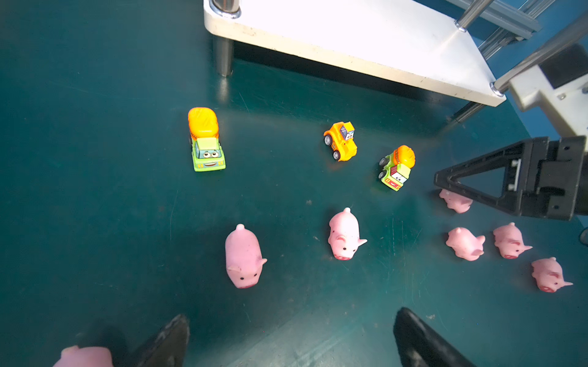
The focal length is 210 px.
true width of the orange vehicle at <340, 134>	0.04 meters
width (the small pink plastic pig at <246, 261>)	0.03 meters
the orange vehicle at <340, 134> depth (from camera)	0.26 meters
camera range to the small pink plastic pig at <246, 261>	0.17 meters
